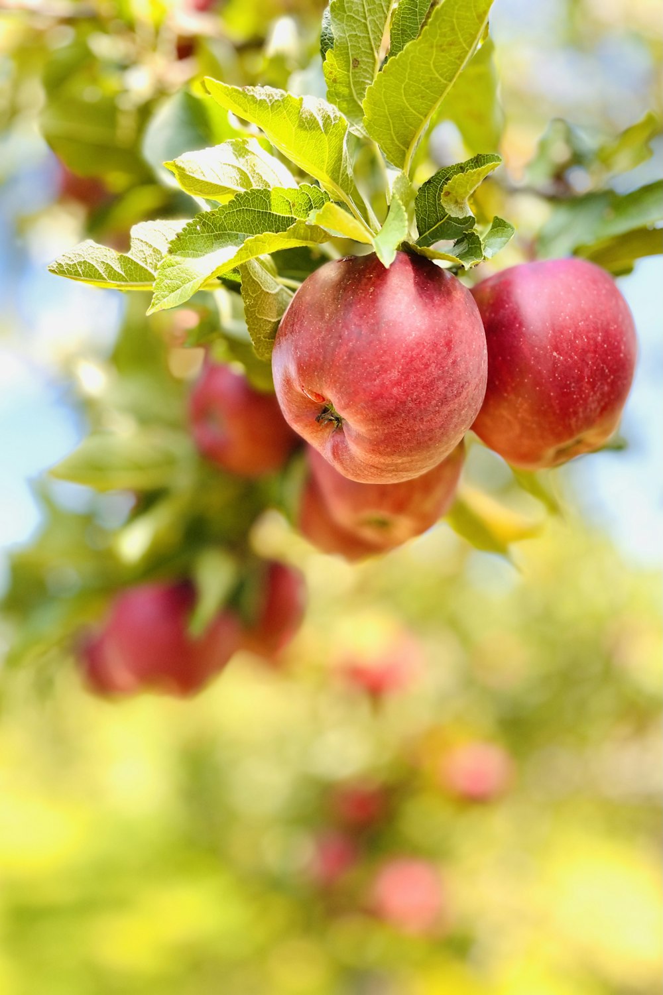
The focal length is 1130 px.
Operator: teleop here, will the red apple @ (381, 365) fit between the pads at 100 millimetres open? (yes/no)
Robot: yes
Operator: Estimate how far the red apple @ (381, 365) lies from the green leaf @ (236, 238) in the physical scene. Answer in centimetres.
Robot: about 5.5 centimetres
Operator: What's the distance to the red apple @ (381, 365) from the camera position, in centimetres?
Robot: about 32.5 centimetres
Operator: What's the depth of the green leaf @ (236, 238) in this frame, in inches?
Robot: about 12.8 inches
